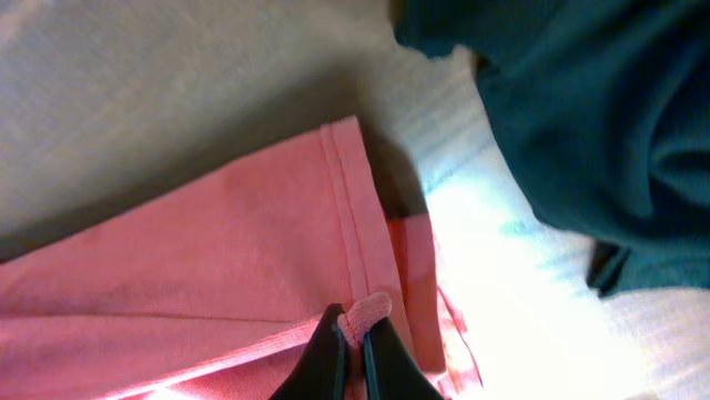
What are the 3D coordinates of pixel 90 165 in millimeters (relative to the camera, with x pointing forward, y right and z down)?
(192, -141, -18)

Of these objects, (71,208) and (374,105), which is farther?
(71,208)

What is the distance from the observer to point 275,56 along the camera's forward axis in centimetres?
16.3

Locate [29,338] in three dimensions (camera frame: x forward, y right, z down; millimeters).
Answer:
(205, -185, 80)

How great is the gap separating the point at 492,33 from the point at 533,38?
0.047 feet

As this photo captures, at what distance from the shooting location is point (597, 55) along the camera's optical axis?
0.148 meters

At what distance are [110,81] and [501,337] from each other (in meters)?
0.259

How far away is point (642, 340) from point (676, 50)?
0.171 meters

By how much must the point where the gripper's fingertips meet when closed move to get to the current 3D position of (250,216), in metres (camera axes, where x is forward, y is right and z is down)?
(0.077, -0.048, -0.026)

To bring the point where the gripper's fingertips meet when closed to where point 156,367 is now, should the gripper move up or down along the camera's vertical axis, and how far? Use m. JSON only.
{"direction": "down", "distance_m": 0.047}

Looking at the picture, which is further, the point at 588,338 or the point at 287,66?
the point at 588,338

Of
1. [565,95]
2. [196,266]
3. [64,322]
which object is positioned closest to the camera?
[565,95]

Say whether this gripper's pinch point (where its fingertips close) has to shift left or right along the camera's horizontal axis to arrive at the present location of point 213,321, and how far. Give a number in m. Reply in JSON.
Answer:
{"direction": "left", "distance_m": 0.065}

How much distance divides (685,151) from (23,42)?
0.958 feet

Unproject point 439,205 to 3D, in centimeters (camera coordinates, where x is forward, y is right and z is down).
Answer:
(18.9, 4.6, 0.3)

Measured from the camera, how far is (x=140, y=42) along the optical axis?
0.165 metres

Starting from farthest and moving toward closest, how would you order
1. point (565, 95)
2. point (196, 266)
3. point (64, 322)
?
1. point (64, 322)
2. point (196, 266)
3. point (565, 95)

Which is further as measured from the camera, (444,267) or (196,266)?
(444,267)

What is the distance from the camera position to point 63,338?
0.198m

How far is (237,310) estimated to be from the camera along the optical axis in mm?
165

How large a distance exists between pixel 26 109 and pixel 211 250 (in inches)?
4.74

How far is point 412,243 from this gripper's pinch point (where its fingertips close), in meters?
0.093

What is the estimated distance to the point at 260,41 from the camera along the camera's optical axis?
0.161 metres

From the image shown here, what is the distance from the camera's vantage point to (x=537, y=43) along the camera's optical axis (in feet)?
0.426

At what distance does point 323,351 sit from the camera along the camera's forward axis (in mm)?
67

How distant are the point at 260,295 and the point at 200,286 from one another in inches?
1.38

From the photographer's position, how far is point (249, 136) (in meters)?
0.180
